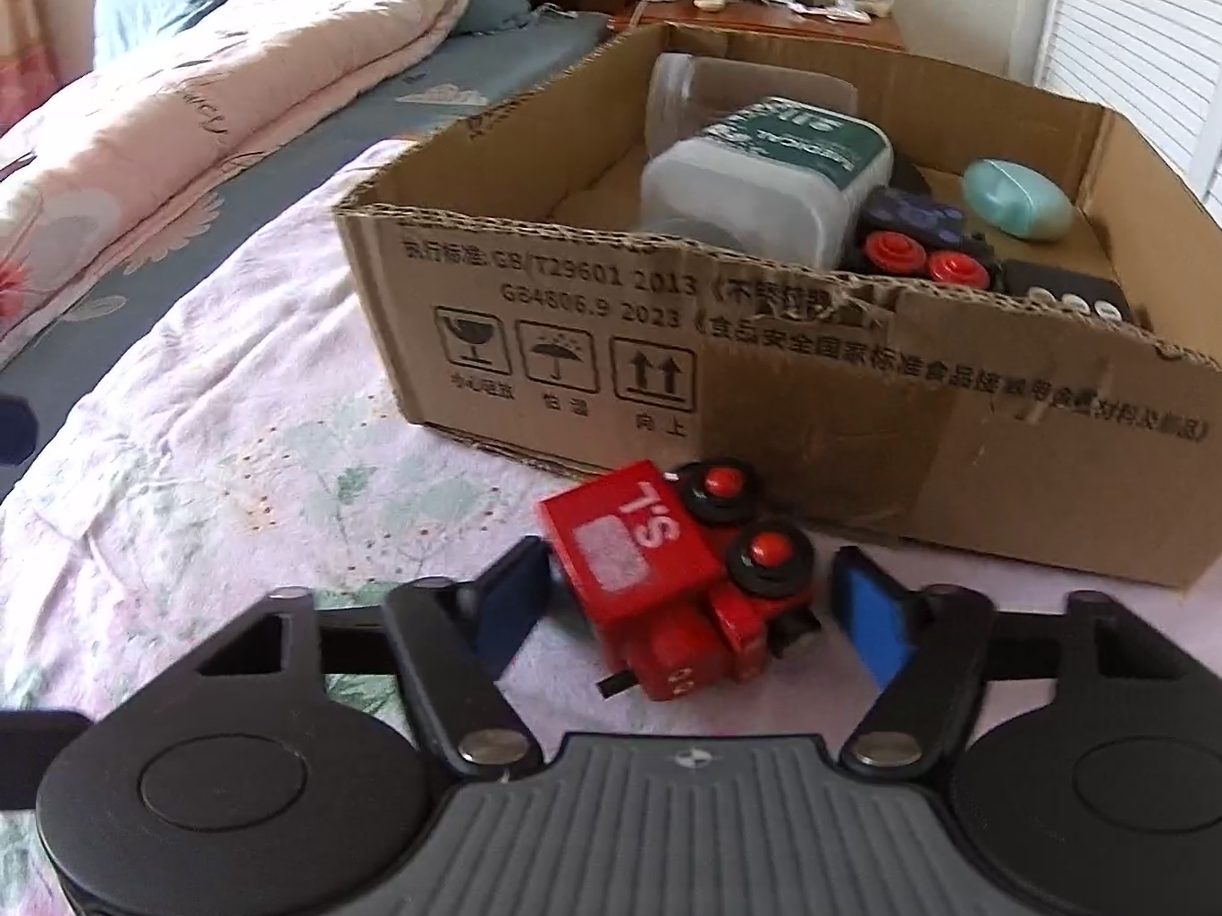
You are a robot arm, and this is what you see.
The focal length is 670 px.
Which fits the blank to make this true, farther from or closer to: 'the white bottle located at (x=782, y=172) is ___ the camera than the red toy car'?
Farther from.

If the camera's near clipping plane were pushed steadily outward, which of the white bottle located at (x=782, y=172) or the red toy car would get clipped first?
The red toy car.

